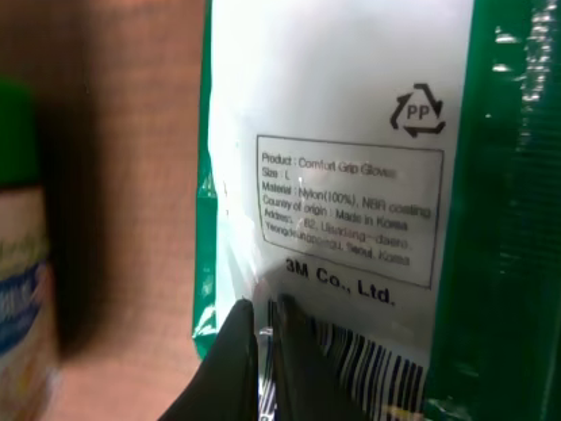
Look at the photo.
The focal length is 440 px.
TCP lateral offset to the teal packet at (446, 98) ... 3.3 centimetres right
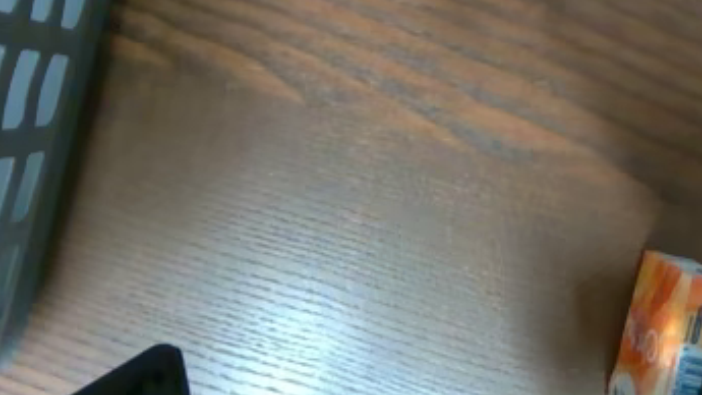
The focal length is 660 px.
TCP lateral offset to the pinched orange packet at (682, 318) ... 9.0 centimetres right
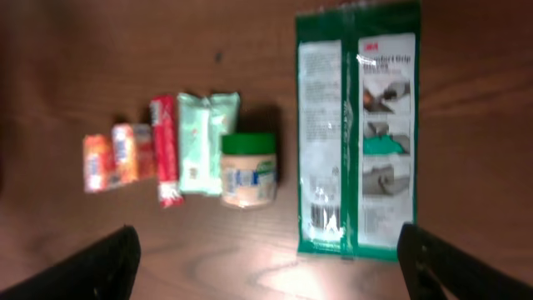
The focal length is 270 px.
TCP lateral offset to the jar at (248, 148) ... 1.8 centimetres left
